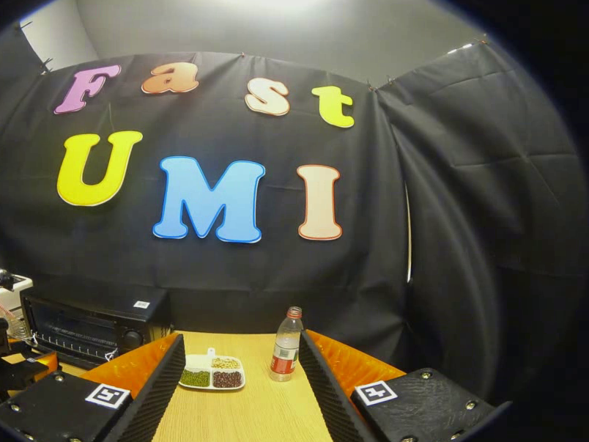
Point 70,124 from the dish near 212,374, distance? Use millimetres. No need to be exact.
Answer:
approximately 1043 mm
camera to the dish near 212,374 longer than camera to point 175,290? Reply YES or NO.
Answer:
NO
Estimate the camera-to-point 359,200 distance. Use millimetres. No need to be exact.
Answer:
approximately 862 mm
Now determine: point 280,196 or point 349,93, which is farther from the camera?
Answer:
point 349,93
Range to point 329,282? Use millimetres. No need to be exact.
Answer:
approximately 766 mm
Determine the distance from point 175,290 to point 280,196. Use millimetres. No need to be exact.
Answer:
approximately 454 mm
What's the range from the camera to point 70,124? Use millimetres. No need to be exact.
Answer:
approximately 492 mm
